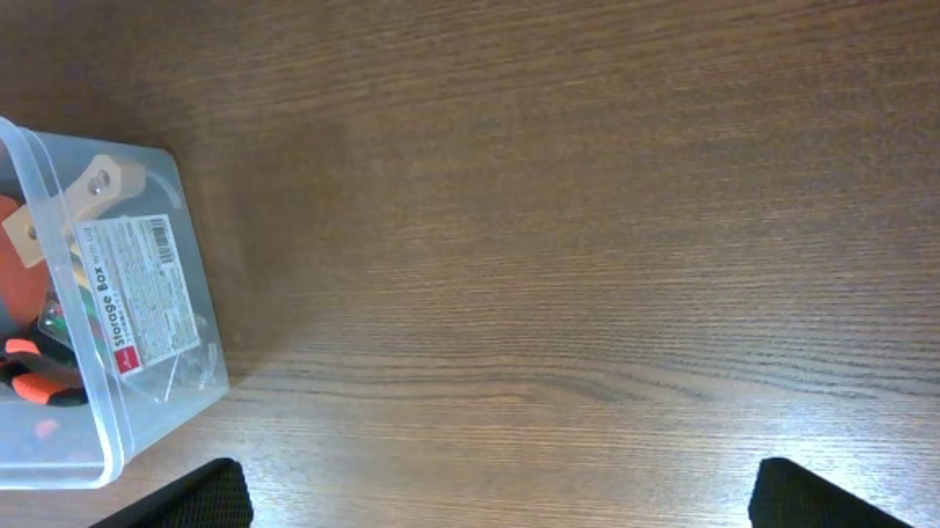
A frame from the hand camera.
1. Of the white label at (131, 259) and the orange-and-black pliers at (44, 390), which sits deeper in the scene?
the orange-and-black pliers
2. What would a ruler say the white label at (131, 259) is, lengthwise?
7.8 centimeters
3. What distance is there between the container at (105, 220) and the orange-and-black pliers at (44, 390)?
19.4 centimeters
